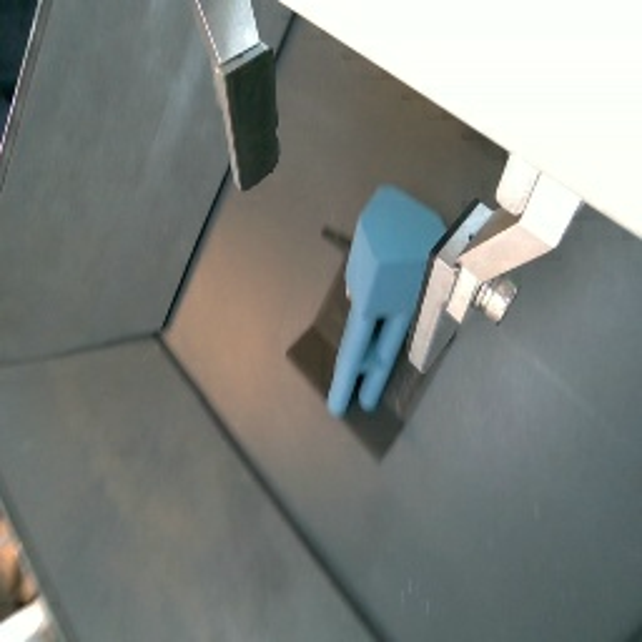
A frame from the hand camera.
(1) how far away is the fixture at pixel (x=349, y=382) from the spot at (x=394, y=171)
Solution: Taking depth into account, the spot at (x=394, y=171) and the fixture at pixel (x=349, y=382) are 0.161 m apart.
(2) I'm trying to tell which is farther from the camera, the fixture at pixel (x=349, y=382) or the spot at (x=337, y=450).
Solution: In this photo, of the fixture at pixel (x=349, y=382) and the spot at (x=337, y=450), the more distant one is the spot at (x=337, y=450).
(3) Of the spot at (x=500, y=382) and the spot at (x=267, y=181), which lies nearer to the camera?
Solution: Between the spot at (x=500, y=382) and the spot at (x=267, y=181), the one closer to the camera is the spot at (x=500, y=382).
(4) i need the depth for the spot at (x=99, y=21)
Solution: The photo places the spot at (x=99, y=21) at a depth of 0.388 m.
(5) The spot at (x=394, y=171): less than 0.6 m from camera? (Y/N)
Solution: Y
(6) Tell me how far into the scene the spot at (x=307, y=332) sits, measured from the camera.
Solution: The camera sees the spot at (x=307, y=332) at a depth of 0.402 m.
(7) Checking: how far is the spot at (x=66, y=41) from my camera right now?
Solution: By my estimate, the spot at (x=66, y=41) is 0.388 m from the camera.
